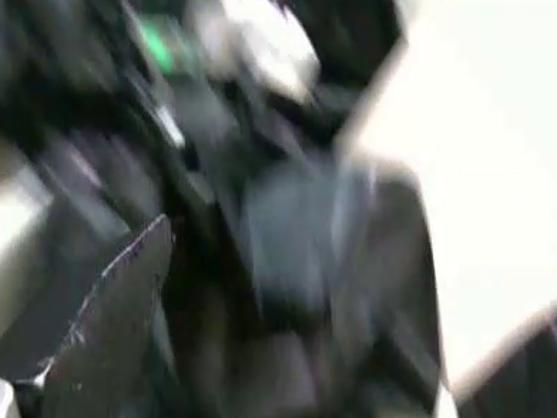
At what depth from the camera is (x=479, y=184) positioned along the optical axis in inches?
21.16

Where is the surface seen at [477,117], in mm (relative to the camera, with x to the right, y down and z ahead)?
(253, -86, 570)

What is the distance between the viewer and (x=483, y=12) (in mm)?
616

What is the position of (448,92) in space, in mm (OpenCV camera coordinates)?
(235, -121, 627)

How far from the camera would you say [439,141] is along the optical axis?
61.1 cm

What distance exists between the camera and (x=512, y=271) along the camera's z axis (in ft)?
1.536

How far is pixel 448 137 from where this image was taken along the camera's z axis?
60.2 centimetres

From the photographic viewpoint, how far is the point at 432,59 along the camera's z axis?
26.58 inches

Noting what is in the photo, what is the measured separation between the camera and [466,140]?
0.575 m

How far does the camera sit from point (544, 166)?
0.475 metres

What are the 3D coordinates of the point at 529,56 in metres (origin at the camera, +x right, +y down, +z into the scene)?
(0.300, -0.137, 0.533)

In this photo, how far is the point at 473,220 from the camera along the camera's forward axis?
0.530m
